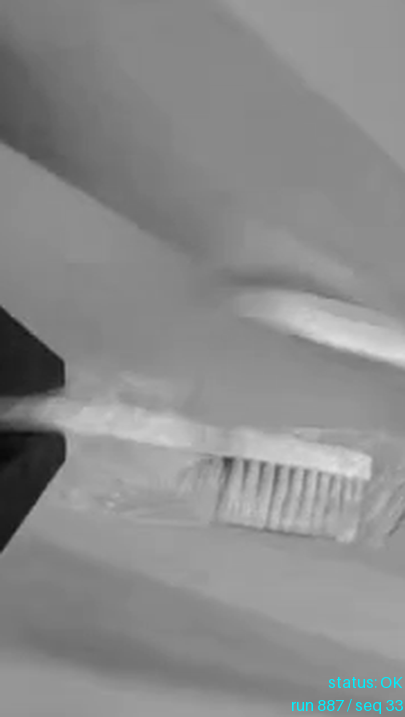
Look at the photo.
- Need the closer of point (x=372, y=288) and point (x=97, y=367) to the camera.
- Point (x=97, y=367)
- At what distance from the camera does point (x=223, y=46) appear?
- 0.141m
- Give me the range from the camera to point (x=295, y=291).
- 0.165m
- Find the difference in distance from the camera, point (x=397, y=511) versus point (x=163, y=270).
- 0.058m
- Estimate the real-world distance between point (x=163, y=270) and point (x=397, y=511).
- 0.104m
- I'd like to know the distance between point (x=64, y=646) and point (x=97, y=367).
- 0.064m
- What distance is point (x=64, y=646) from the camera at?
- 0.159m
